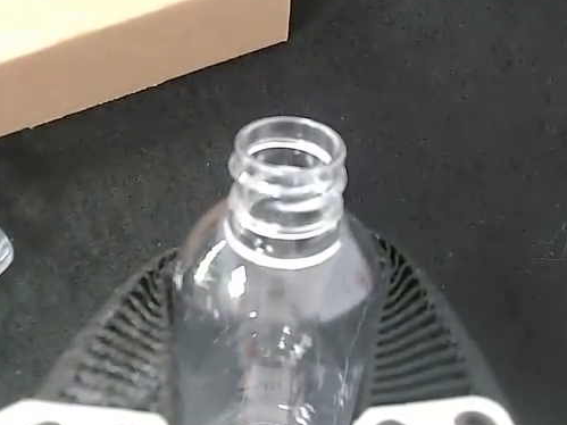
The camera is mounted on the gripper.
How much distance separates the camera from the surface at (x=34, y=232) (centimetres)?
18.6 cm
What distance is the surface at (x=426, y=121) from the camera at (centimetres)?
19.1 cm
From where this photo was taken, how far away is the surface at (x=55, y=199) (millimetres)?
187 mm
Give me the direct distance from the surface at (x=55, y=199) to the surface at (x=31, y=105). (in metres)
0.036 m
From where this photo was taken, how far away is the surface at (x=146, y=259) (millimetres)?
186 mm
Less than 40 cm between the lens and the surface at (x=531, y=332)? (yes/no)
yes
